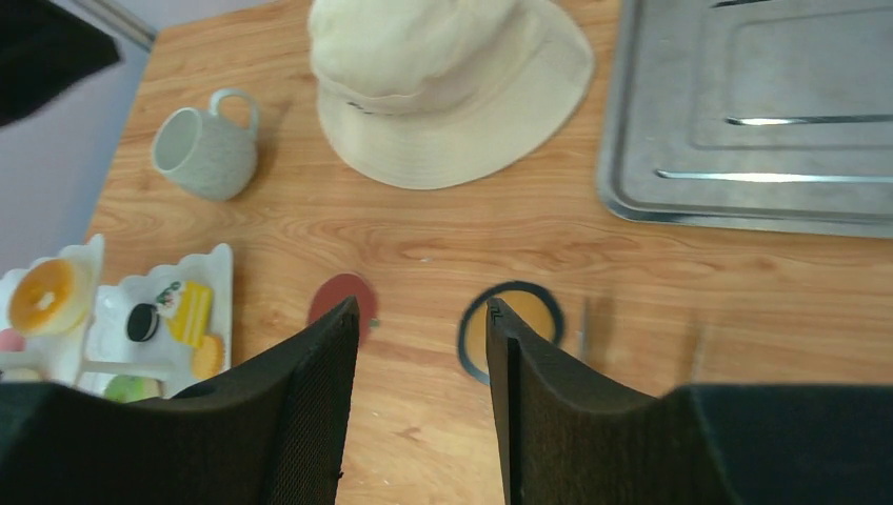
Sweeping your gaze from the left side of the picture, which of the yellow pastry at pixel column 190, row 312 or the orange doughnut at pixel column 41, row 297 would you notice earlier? The orange doughnut.
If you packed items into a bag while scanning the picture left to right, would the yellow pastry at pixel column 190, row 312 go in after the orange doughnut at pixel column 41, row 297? Yes.
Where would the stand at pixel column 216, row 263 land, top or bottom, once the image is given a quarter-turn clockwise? Top.
